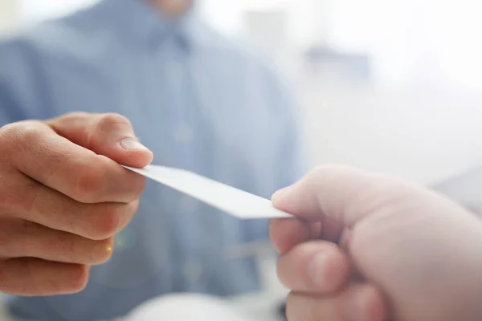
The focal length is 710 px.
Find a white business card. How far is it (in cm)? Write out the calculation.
Pixel: (214, 193)
Edges: (125, 167), (291, 217)
Size in pixels = sqrt((291 - 125)^2 + (217 - 167)^2) = 173 px
True size ≈ 7.8 cm
Distance from the camera = focal length * true size / size in pixels = 710 * 7.8 / 173 = 32.0 cm
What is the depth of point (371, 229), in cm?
29.7
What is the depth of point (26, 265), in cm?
39.9
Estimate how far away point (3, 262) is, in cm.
40.1
